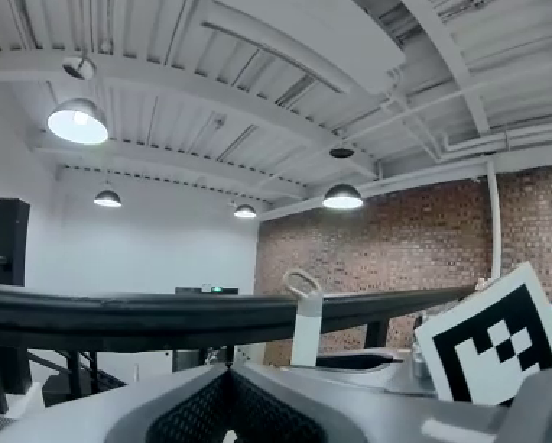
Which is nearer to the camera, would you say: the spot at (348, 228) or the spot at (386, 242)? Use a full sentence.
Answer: When the spot at (348, 228) and the spot at (386, 242) are compared by distance to the camera, the closer is the spot at (386, 242).
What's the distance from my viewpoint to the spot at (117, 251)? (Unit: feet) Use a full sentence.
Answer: The depth at the spot at (117, 251) is 13.6 feet.
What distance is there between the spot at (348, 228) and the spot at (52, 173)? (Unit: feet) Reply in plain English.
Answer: Straight-line distance, the spot at (348, 228) to the spot at (52, 173): 20.1 feet.
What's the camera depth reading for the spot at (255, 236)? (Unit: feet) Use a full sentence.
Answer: In camera coordinates, the spot at (255, 236) has a depth of 21.5 feet.
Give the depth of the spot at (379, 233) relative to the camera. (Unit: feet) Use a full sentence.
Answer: The camera is separated from the spot at (379, 233) by 12.5 feet.
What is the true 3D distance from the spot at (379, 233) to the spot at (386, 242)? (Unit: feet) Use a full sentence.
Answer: A straight line from the spot at (379, 233) to the spot at (386, 242) would be 0.7 feet long.
